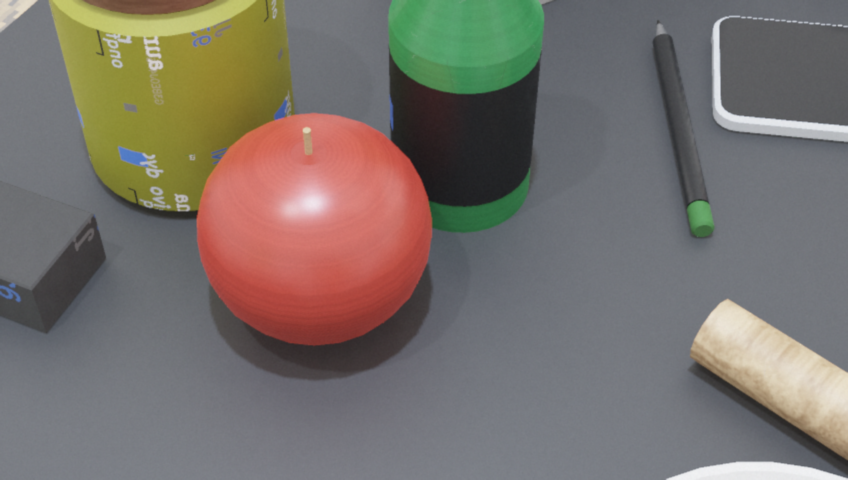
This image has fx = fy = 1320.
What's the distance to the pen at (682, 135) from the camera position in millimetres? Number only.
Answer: 538
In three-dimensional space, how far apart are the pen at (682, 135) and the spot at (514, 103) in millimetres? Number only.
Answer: 99
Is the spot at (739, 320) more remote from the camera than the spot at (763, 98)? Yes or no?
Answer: no
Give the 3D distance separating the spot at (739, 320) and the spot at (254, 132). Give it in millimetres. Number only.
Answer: 179
